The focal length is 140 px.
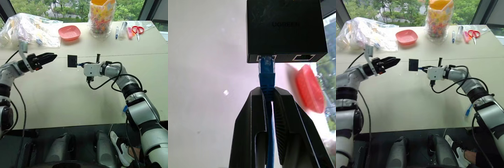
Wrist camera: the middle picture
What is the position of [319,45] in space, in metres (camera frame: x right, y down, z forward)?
(0.046, -0.026, 0.095)

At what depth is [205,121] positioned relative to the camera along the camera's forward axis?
140 mm

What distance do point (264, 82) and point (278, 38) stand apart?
31 mm

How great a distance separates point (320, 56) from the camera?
0.329ft

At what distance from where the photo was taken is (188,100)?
13.3cm

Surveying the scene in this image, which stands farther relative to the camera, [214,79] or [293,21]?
[214,79]

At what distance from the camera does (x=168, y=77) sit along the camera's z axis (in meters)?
0.124

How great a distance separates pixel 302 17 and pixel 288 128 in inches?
2.99

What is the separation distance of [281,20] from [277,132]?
0.238 feet

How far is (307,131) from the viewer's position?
6.2 centimetres

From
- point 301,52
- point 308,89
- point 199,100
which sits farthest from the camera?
point 308,89

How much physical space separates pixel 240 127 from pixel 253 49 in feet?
0.173

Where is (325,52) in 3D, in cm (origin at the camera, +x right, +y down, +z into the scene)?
(5.0, -2.1, 9.5)

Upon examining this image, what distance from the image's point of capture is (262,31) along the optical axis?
0.094m

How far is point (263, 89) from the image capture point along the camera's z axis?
95mm

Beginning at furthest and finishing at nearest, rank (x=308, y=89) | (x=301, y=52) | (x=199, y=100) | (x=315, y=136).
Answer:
(x=308, y=89) → (x=199, y=100) → (x=301, y=52) → (x=315, y=136)

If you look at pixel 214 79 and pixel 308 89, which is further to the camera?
pixel 308 89

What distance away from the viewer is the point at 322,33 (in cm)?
9.6

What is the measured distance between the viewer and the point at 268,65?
0.313 ft

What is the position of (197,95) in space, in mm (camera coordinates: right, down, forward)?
(-58, 13, 143)

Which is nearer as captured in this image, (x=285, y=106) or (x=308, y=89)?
(x=285, y=106)

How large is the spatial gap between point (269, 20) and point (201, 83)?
0.330 ft

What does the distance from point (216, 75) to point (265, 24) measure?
0.340 ft
